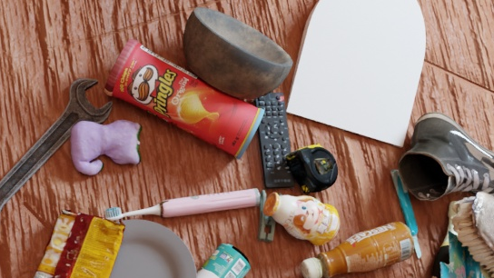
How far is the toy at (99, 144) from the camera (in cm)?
116.7
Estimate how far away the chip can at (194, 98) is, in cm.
118.6
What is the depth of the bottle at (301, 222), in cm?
119.0
